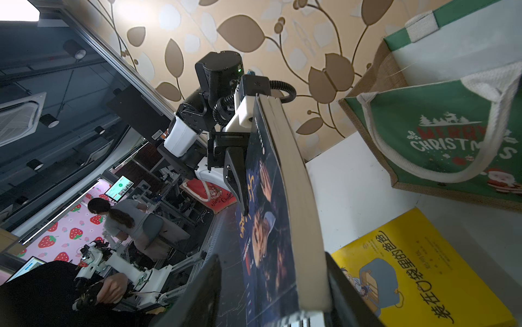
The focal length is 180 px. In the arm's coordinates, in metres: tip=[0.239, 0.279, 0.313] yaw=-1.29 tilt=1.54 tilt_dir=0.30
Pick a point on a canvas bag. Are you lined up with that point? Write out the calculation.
Canvas bag: at (432, 107)
Going straight down, the gripper lands at: (272, 269)
Gap right in the image: about 0.179 m
Gap up in the image: about 0.170 m
Image right, in the arm's axes = (cos(yaw), sin(yaw)) = (cos(-1.29), sin(-1.29)) = (0.277, -0.961)
Image up, in the arm's axes = (-sin(yaw), cos(yaw)) = (0.961, 0.277)
Move = gap right * image right + gap up * image up = 0.179 * (0.277, -0.961) + 0.170 * (0.961, 0.277) = (0.213, -0.125) m
Goal = tip + move = (0.239, 0.279) + (0.213, -0.125) = (0.452, 0.154) m
Length of the move = sqrt(0.213^2 + (-0.125)^2) = 0.247 m
Lined up (within 0.02 m)? 0.247 >= 0.02, so no
